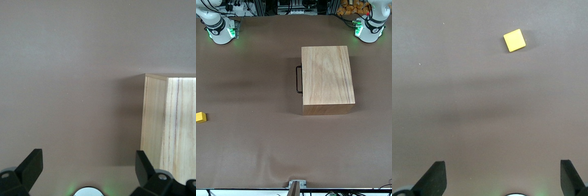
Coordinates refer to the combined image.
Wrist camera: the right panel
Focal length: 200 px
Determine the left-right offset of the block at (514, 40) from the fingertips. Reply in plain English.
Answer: The sideways correction needed to align the end effector with the block at (514, 40) is 9 millimetres to the right.
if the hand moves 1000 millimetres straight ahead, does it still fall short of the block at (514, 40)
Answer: Nope.
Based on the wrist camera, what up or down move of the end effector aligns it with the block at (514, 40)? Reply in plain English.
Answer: To line the gripper up with the block at (514, 40) in its own frame, it must move 161 millimetres up.
